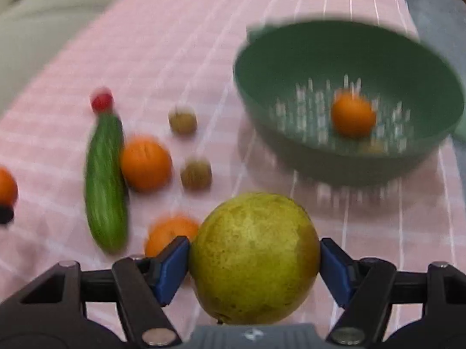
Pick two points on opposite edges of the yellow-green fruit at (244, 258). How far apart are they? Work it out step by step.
Actual span ~ 5.1 cm
Edges: (189, 258), (319, 258)
Span in the image = 319 - 189 = 130 px
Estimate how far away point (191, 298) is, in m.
0.221
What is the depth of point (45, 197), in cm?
28.7
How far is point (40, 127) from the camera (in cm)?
36.3
